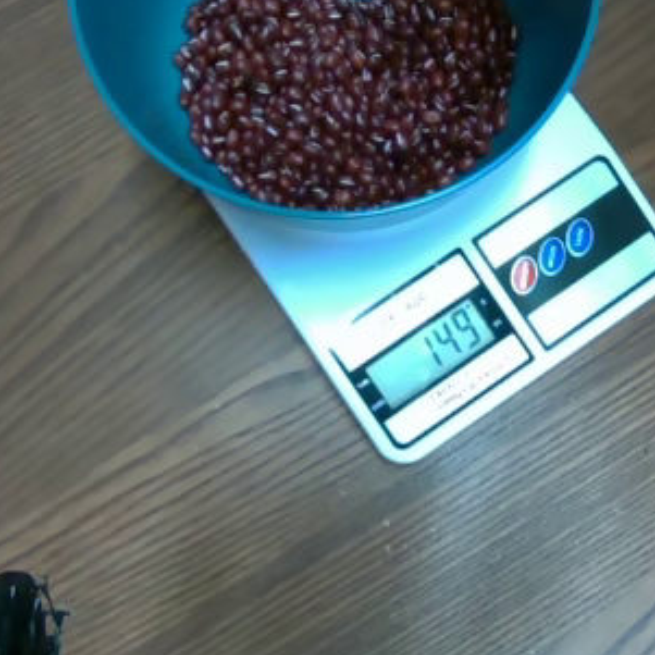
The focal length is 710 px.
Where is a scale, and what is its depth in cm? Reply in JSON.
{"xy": [314, 266], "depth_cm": 28.9}
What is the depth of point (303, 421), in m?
0.302
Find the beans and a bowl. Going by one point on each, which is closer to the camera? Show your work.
Beans: at (344, 81), depth ~ 26.3 cm
Bowl: at (118, 81), depth ~ 22.6 cm
Comparison: 22.6 < 26.3
Closer to the camera: bowl
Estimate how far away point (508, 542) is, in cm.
29.7
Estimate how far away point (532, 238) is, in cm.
29.3
